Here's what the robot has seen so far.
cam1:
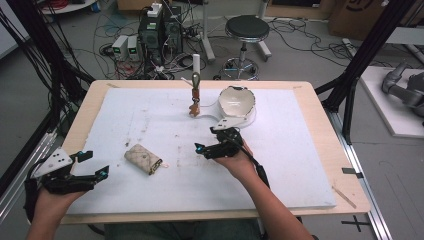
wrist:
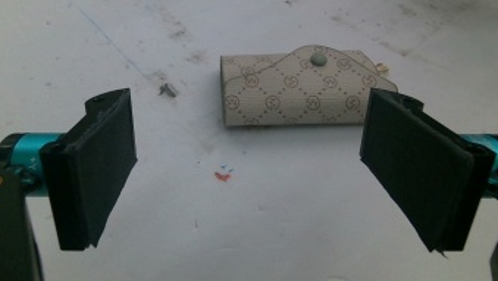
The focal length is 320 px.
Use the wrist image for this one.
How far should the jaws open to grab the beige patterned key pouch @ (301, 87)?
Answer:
Somewhere near 5.3 cm.
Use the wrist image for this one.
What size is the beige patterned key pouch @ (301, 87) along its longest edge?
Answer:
Looks like 10.7 cm.
